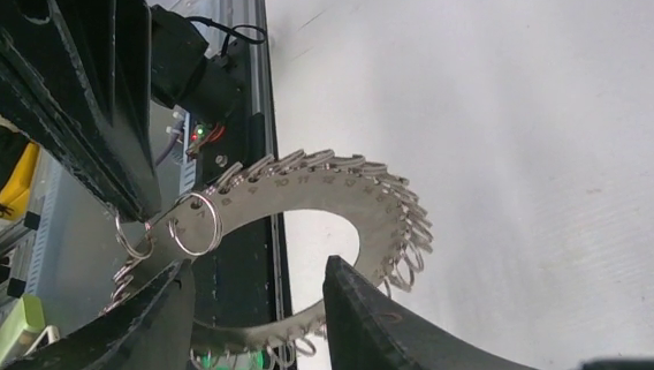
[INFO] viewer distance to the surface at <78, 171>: 152mm
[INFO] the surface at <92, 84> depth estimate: 151mm
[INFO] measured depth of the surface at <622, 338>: 272mm
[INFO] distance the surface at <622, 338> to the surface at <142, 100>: 263mm
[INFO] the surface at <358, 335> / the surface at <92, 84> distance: 115mm
